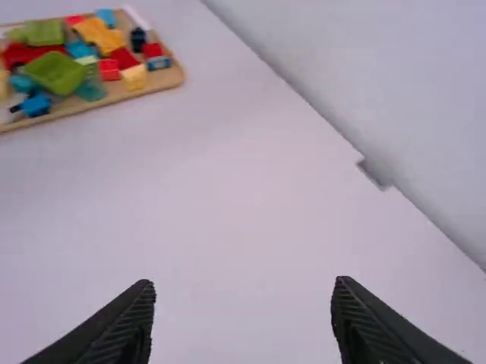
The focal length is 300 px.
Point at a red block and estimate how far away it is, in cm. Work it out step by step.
Location: (150, 49)
Endpoints: (142, 52), (161, 47)
Span in pixels = √((161 - 142)² + (52 - 47)²) = 20 px
Physical span ≈ 3.7 cm
Depth = focal length · physical span / span in pixels = 300 · 3.7 / 20 = 55.5 cm
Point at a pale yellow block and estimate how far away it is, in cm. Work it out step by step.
Location: (134, 76)
Endpoints: (125, 81), (147, 75)
Span in pixels = √((147 - 125)² + (81 - 75)²) = 23 px
Physical span ≈ 4.0 cm
Depth = focal length · physical span / span in pixels = 300 · 4.0 / 23 = 52.2 cm
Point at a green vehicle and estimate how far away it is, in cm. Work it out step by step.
Location: (55, 71)
Endpoints: (36, 59), (78, 85)
Span in pixels = √((78 - 36)² + (85 - 59)²) = 49 px
Physical span ≈ 7.4 cm
Depth = focal length · physical span / span in pixels = 300 · 7.4 / 49 = 45.3 cm
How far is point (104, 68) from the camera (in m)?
0.521
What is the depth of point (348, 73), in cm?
52.5
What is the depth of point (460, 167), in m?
0.439
